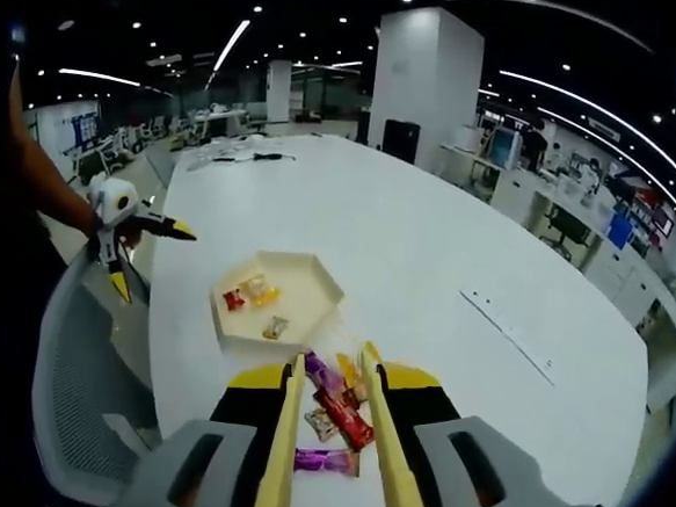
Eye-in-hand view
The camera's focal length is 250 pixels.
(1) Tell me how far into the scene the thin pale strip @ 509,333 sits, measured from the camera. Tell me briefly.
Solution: 37.5 cm, roughly.
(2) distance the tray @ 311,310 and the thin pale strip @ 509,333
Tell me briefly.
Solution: It comes to 38.6 cm.
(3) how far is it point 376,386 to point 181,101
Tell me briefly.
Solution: Looks like 699.3 cm.
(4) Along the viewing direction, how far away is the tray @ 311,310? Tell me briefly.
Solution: About 39.5 cm.
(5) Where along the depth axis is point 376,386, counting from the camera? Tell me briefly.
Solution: Approximately 8.3 cm.
